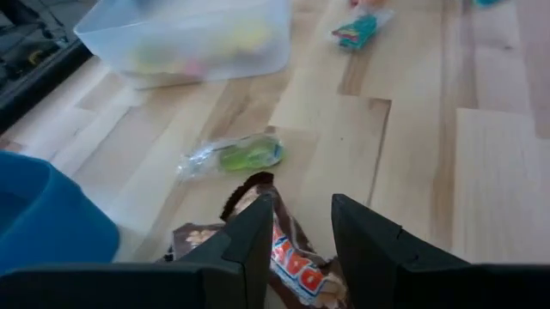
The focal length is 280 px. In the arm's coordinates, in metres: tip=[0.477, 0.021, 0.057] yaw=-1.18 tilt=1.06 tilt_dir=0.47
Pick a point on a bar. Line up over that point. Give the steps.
Bar: at (296, 263)
Where the gripper would land: (309, 243)
Gap right in the picture ≈ -0.007 m
Gap up in the picture ≈ -0.011 m
Picture right, in the arm's axes = (cos(yaw), sin(yaw)) = (cos(-1.18), sin(-1.18)) = (0.381, -0.925)
Picture up, in the arm's axes = (-sin(yaw), cos(yaw)) = (0.925, 0.381)
Move = gap right · picture right + gap up · picture up = -0.007 · (0.381, -0.925) + (-0.011) · (0.925, 0.381) = (-0.013, 0.002) m
Target = tip + move = (0.477, 0.021) + (-0.013, 0.002) = (0.464, 0.023) m
Length of the move = √((-0.013)² + 0.002²) = 0.013 m
Already lined up (within 0.02 m)? 0.013 < 0.02, so yes
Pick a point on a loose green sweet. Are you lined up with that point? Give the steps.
Loose green sweet: at (236, 156)
Where the gripper would land: (309, 243)
Gap right in the picture ≈ -0.047 m
Gap up in the picture ≈ 0.073 m
Picture right, in the arm's axes = (cos(yaw), sin(yaw)) = (cos(-1.18), sin(-1.18)) = (0.381, -0.925)
Picture up, in the arm's axes = (-sin(yaw), cos(yaw)) = (0.925, 0.381)
Move = gap right · picture right + gap up · picture up = -0.047 · (0.381, -0.925) + 0.073 · (0.925, 0.381) = (0.050, 0.071) m
Target = tip + move = (0.477, 0.021) + (0.050, 0.071) = (0.527, 0.092) m
Length of the move = √(0.050² + 0.071²) = 0.087 m
Lined up (within 0.02 m)? 0.087 ≥ 0.02, so no
